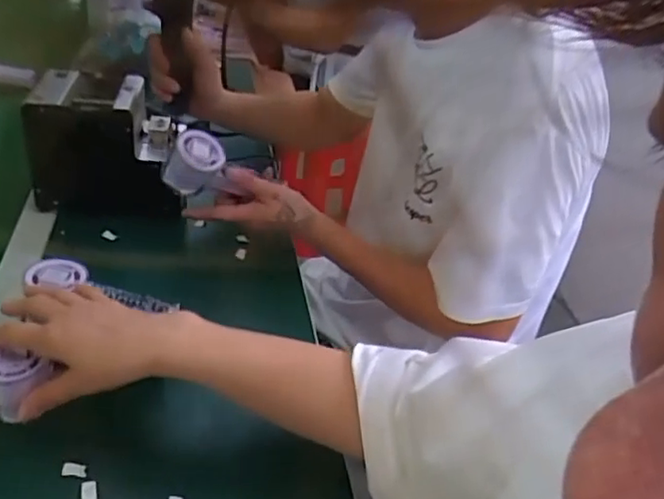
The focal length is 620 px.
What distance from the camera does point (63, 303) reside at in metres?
0.536

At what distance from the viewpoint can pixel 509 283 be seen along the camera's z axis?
0.655 m

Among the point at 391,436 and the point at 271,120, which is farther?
the point at 271,120

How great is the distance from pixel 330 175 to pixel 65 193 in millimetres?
1501

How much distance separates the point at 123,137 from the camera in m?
0.769

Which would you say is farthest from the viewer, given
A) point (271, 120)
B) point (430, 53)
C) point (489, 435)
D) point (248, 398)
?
point (271, 120)

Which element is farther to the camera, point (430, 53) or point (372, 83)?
point (372, 83)

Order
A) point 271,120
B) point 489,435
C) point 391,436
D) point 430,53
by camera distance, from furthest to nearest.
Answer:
1. point 271,120
2. point 430,53
3. point 391,436
4. point 489,435

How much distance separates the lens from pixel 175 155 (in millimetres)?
718

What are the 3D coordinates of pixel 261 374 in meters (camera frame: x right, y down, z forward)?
(-0.056, 0.100, 0.496)

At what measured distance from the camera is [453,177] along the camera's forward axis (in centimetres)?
66.1

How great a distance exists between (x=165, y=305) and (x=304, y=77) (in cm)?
122.5

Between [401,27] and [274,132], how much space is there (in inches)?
10.11

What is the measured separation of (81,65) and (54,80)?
0.676m

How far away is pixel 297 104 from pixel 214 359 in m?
0.550

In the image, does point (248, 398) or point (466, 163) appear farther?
point (466, 163)

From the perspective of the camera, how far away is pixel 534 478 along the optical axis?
0.308 m

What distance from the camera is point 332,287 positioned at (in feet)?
3.087

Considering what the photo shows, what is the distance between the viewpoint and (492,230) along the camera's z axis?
63.0 centimetres

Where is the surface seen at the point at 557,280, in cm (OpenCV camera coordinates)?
(28.6, 4.0, 79.2)

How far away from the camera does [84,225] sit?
2.564 ft

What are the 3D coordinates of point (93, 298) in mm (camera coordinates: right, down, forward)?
(-211, 43, 552)

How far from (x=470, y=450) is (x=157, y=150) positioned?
59.0 cm
